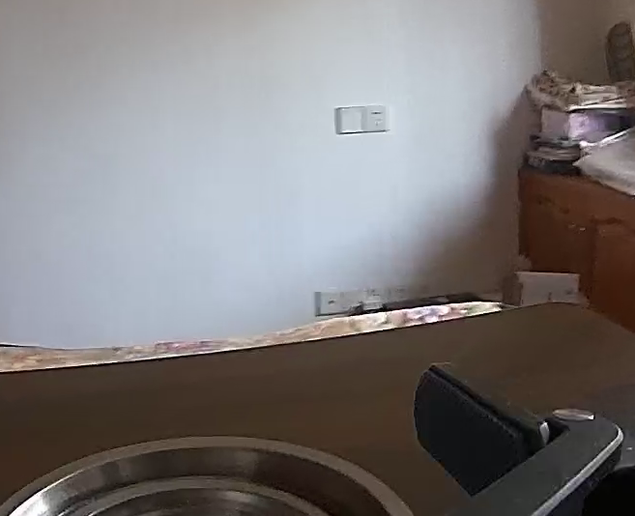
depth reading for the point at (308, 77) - 221cm
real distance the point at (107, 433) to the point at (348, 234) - 190cm
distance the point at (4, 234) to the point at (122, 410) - 180cm
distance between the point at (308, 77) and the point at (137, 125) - 55cm
